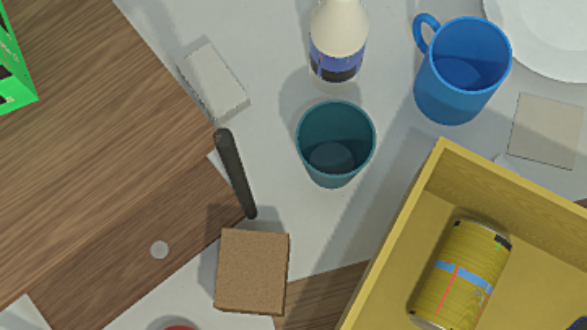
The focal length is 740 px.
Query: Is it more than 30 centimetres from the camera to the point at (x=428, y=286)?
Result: yep
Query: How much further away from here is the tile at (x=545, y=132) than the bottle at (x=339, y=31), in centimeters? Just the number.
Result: 13.5
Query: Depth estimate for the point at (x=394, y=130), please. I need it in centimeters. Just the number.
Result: 86.4
